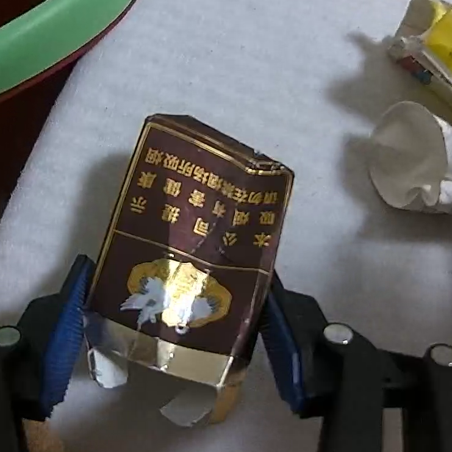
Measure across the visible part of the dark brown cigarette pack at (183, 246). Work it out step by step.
True size ≈ 4.7 cm
Endpoints: (110, 223), (271, 274)
Size in pixels = √((271 - 110)² + (274 - 223)²) = 169 px
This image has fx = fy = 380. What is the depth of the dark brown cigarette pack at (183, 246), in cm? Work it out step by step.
Depth = focal length × true size / size in pixels = 380 × 4.7 / 169 = 10.6 cm
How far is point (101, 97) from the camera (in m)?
0.151
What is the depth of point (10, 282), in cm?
12.5
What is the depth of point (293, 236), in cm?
13.9
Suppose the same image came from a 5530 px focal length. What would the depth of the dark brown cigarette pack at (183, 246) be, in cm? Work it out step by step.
Depth = focal length × true size / size in pixels = 5530 × 4.7 / 169 = 153.8 cm
